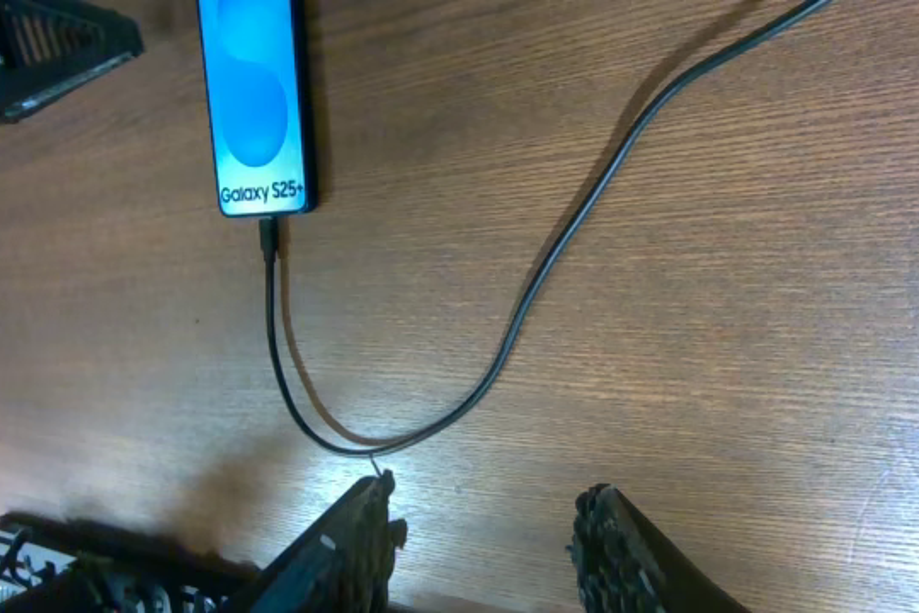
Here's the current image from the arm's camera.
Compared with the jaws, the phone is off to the left.
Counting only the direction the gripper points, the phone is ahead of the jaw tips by 26.5 centimeters.
